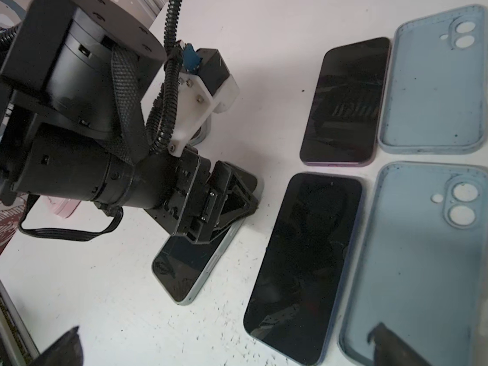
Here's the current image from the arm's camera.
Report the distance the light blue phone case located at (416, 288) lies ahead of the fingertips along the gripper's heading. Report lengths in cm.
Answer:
Close to 9.0 cm.
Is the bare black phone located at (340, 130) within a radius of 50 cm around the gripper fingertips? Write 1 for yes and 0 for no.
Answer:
1
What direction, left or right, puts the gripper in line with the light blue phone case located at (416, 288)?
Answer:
Pretty sure it's right.
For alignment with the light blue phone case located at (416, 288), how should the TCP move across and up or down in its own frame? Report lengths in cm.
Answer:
It's 13.1 cm right and 6.8 cm down.
